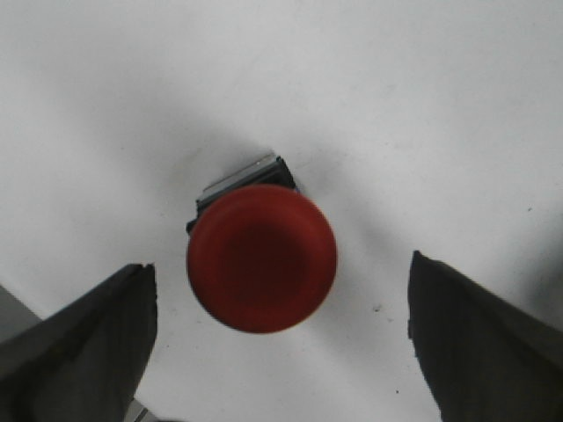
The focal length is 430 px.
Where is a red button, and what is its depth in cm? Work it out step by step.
Pixel: (260, 261)
Edges: (194, 292), (328, 225)
Size in pixels = √((328 − 194)² + (292 − 225)²) = 150 px
True size ≈ 3.8 cm
Distance from the camera = focal length × true size / size in pixels = 430 × 3.8 / 150 = 10.9 cm
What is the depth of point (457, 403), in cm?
9.0
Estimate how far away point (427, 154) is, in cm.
18.6
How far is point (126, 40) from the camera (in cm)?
16.7
